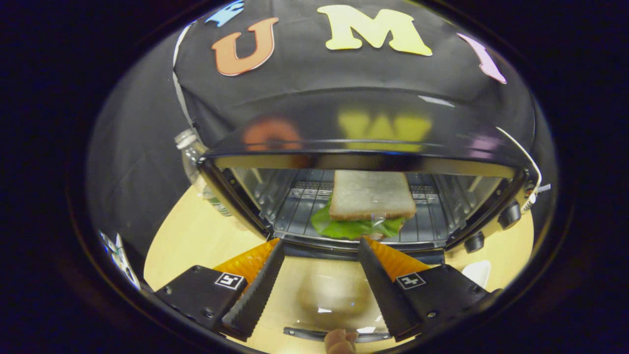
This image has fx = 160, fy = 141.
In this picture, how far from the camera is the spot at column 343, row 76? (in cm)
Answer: Somewhere near 40.2 cm.
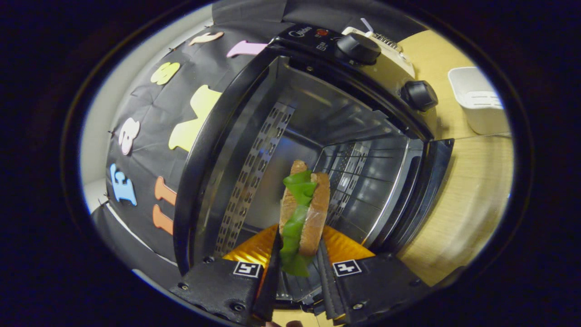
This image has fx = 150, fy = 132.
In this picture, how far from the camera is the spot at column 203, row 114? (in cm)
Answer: Somewhere near 47.9 cm.
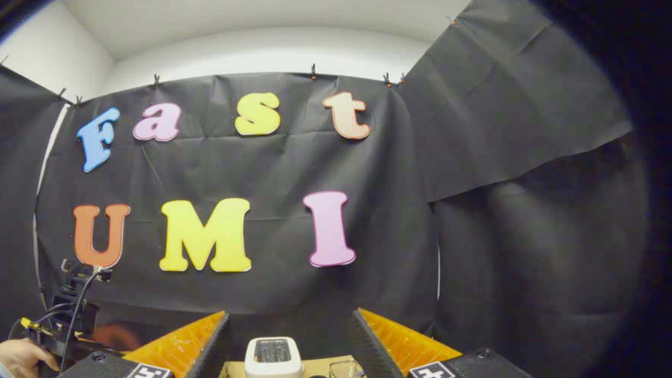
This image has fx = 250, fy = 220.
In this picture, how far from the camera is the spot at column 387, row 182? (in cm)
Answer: Somewhere near 98.0 cm.
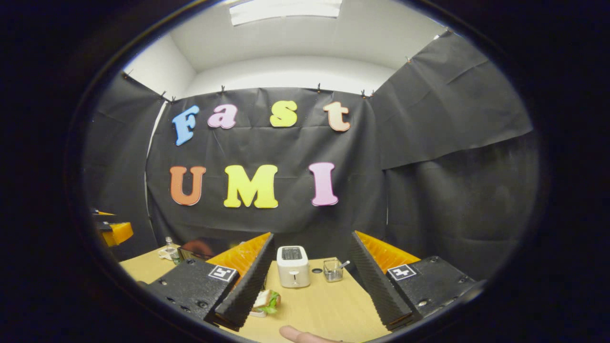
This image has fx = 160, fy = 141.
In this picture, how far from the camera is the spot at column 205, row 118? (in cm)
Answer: Somewhere near 89.2 cm.
